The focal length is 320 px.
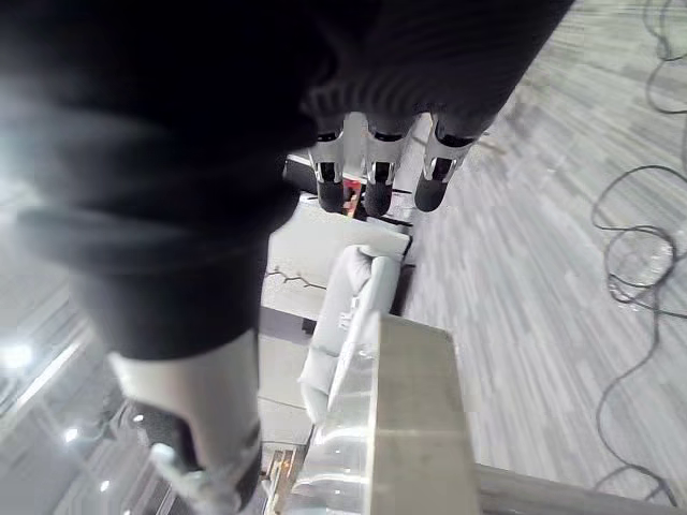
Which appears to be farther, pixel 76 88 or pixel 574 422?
pixel 574 422

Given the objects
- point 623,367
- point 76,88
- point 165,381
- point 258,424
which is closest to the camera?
point 76,88

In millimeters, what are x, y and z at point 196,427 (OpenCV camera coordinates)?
(-33, 37, 77)

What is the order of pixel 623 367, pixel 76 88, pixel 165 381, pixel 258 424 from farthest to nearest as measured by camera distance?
pixel 623 367 → pixel 258 424 → pixel 165 381 → pixel 76 88

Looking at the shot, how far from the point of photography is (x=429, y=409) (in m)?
0.098

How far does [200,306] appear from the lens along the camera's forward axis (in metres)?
0.065

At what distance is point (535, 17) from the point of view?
6.1 cm

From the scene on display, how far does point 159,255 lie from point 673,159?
1.141 meters

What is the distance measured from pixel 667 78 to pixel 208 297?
1336mm

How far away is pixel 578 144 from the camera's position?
3.455ft

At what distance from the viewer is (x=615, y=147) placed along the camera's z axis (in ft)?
3.004

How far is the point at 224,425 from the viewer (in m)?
0.081

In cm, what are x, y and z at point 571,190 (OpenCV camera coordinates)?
(72.5, -24.5, 100.2)

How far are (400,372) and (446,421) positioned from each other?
1.9 centimetres

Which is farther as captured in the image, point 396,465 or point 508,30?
point 396,465

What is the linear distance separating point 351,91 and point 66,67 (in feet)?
0.165

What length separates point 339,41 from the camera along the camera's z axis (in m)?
0.057

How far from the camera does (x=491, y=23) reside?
6.0cm

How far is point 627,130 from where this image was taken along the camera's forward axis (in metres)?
0.902

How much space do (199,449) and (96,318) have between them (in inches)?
1.57

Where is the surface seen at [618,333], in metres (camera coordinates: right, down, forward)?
(0.659, 0.146, 0.756)

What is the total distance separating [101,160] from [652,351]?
3.143 ft
